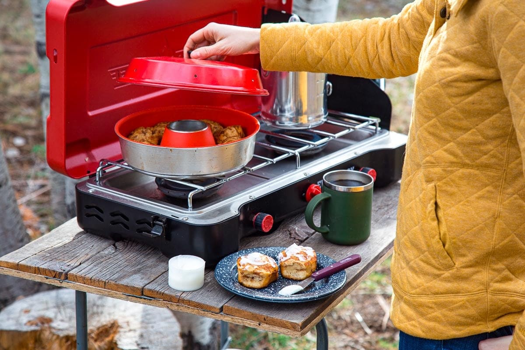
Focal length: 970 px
Give me the width of the green enamel mug at [343, 207], please. [m]
=> It's about 0.11 metres across.
how big is the speckled enamel plate at [281, 282] lengthwise
[m]
=> I'd put the speckled enamel plate at [281, 282] at 0.20 metres.
What's the straight distance from the butter knife at [320, 275] over to the red oven lid at [194, 75] (m)?
=> About 0.38 metres, straight-line.
The length of the aluminum oven pan at [187, 155] is what (m)?
=> around 0.23 metres
